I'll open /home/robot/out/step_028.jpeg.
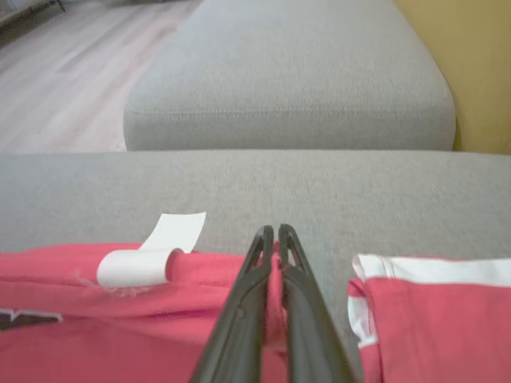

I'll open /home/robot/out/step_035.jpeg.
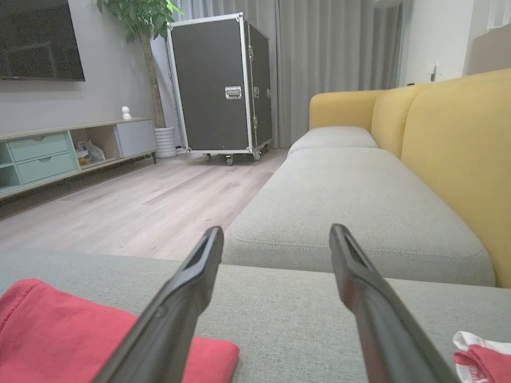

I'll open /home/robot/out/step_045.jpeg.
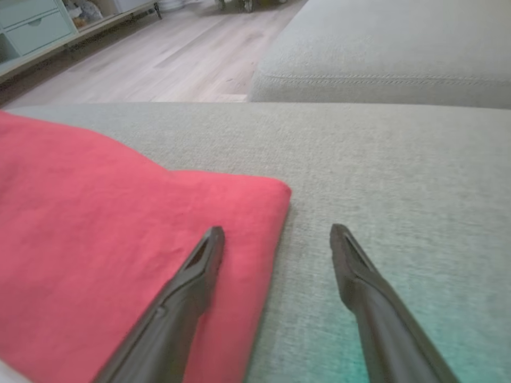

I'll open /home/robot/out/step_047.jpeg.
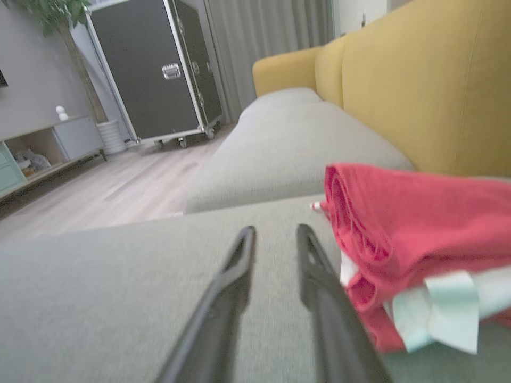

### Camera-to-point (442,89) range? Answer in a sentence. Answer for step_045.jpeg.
From the lens, point (442,89) is about 0.341 meters away.

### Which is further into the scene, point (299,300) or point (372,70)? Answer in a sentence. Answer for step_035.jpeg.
Depth comparison of point (299,300) and point (372,70): the farther is point (372,70).

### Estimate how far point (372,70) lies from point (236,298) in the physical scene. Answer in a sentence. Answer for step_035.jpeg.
The direct distance between point (236,298) and point (372,70) works out to 3.399 meters.

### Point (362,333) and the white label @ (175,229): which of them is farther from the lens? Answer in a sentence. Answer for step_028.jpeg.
Of the two, point (362,333) and the white label @ (175,229), the farther is the white label @ (175,229).

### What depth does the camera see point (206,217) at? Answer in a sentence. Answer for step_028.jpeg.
The z-distance from the camera to point (206,217) is 0.221 meters.

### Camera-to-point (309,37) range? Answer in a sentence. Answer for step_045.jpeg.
Point (309,37) lies at roughly 0.458 meters from the camera.

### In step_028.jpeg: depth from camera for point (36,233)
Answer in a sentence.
The camera depth at point (36,233) is 0.229 meters.

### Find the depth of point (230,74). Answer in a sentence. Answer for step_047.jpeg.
The estimated depth of point (230,74) from the camera is 3.383 meters.

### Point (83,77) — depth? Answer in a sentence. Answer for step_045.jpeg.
The camera is separated from point (83,77) by 1.708 meters.

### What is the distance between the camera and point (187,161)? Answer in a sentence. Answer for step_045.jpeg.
Point (187,161) sits 0.209 meters from the camera.

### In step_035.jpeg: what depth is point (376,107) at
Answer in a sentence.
Point (376,107) appears at a camera distance of 2.145 meters.

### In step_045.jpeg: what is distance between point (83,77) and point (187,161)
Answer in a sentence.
The direct distance between point (83,77) and point (187,161) works out to 1.923 meters.

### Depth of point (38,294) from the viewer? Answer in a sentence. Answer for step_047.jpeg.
Judging by eye, point (38,294) is 0.305 meters from the camera.

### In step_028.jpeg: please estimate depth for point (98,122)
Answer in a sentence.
Point (98,122) sits 1.082 meters from the camera.

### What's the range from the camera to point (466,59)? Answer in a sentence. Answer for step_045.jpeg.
Point (466,59) lies at roughly 0.340 meters from the camera.

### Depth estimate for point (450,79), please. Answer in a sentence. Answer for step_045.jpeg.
The camera sees point (450,79) at a depth of 0.337 meters.

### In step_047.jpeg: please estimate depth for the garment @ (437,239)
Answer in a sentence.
From where the picture was taken, the garment @ (437,239) is about 0.166 meters away.

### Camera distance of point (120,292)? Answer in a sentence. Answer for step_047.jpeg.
The estimated depth of point (120,292) from the camera is 0.275 meters.

